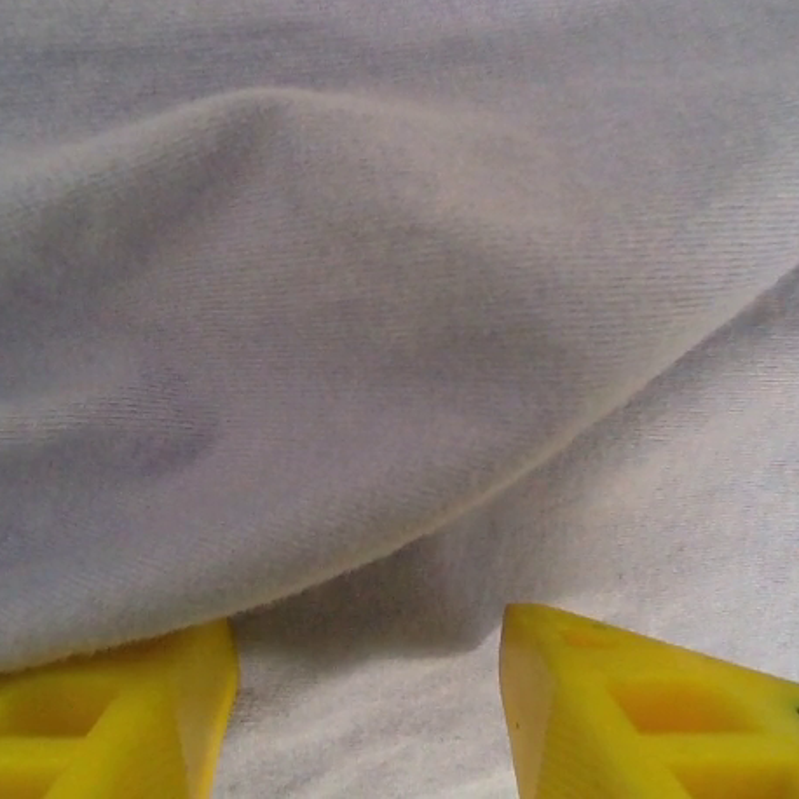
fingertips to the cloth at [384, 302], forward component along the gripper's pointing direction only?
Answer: About 10 millimeters along the axis.
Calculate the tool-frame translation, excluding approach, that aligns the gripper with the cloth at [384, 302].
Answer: The gripper should go 3 millimeters right and 45 millimeters up.
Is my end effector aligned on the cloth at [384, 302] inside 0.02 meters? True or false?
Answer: False.
